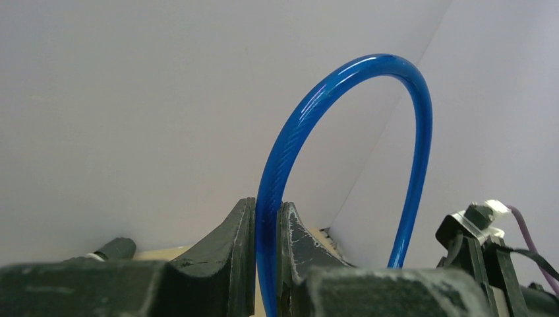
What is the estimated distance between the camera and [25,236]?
45.8 cm

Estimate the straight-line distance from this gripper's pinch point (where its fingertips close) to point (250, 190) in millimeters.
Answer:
508

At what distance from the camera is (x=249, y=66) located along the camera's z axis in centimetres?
49.0

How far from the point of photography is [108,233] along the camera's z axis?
1.731 feet

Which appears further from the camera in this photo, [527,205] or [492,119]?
[492,119]

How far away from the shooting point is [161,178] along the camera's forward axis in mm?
524

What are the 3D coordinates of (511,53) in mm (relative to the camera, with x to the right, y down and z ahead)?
(437, -203, 537)

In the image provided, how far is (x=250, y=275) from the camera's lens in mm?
108

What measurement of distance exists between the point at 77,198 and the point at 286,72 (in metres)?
0.420

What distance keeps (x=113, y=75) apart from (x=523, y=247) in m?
0.738

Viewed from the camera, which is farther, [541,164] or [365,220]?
[365,220]

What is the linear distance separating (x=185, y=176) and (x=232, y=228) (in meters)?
0.478

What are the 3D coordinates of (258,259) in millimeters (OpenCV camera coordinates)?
(-12, 46, 132)

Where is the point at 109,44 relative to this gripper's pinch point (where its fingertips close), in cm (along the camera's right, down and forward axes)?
(-22.8, -18.0, 23.3)

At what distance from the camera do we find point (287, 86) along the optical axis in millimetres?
548

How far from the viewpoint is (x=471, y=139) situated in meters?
0.588

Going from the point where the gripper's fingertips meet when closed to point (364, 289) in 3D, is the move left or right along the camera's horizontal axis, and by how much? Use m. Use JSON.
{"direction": "right", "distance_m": 0.016}

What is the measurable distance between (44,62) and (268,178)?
397 millimetres

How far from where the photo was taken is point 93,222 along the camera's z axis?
1.646 feet

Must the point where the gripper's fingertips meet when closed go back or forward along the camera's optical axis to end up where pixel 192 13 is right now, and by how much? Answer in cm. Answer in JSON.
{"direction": "forward", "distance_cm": 25.9}

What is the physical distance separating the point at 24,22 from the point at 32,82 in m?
0.071

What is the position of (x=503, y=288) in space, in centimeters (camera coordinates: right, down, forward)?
(16.4, 9.6, 21.0)

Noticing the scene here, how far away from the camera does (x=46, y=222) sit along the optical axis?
462mm

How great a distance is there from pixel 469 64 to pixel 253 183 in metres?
0.529

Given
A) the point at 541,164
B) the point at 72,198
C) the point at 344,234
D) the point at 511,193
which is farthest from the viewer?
the point at 344,234

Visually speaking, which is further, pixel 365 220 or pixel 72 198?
pixel 365 220

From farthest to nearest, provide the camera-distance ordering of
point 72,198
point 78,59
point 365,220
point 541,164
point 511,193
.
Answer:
point 365,220 → point 511,193 → point 541,164 → point 72,198 → point 78,59
